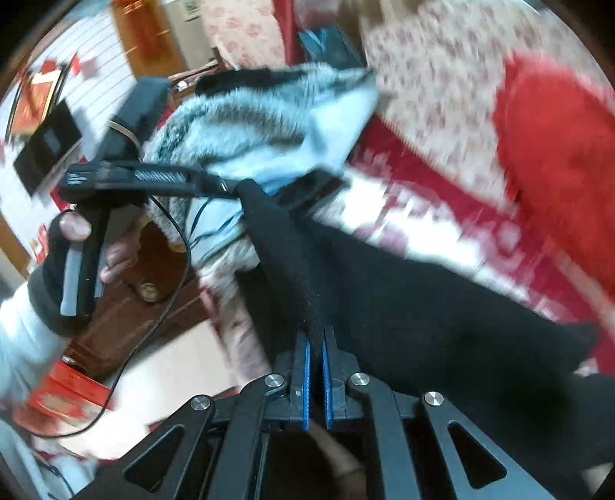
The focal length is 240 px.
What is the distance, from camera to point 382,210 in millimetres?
269

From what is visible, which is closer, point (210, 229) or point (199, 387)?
point (210, 229)

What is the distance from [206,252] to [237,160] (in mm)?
145

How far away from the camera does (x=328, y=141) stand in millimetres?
346

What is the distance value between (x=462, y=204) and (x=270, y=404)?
1.004ft

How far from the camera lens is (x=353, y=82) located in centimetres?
40.8

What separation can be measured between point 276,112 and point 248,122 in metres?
0.049

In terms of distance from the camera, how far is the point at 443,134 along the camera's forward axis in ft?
1.265

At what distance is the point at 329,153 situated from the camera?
0.349 m

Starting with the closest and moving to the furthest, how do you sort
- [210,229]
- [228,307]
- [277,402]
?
1. [277,402]
2. [228,307]
3. [210,229]

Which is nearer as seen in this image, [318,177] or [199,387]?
[318,177]

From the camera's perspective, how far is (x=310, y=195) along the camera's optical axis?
1.031ft

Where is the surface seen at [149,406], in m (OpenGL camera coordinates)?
(-0.570, -0.476, -0.605)

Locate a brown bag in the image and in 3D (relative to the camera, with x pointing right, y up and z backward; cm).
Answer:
[146, 277], at (-46.5, -1.2, -56.4)

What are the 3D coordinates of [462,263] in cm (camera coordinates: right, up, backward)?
(13.6, 0.9, -17.9)

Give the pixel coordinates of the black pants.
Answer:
[384,300]

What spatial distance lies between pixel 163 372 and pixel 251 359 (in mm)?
725

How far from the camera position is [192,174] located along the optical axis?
0.133 metres

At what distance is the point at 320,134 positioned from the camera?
13.56 inches
